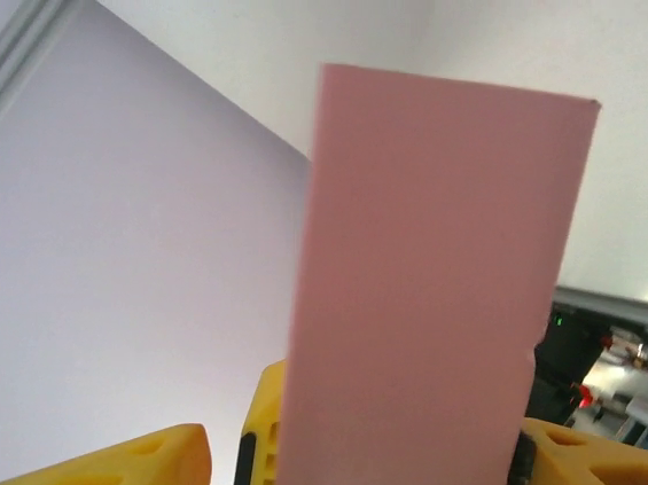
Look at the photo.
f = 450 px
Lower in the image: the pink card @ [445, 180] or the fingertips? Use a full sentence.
In the image, the fingertips appear lower than the pink card @ [445, 180].
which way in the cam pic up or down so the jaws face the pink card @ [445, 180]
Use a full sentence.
For the jaws to point directly at the pink card, the camera frame direction is up.
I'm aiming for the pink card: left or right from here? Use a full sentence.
The lateral correction needed for the pink card is to the right.
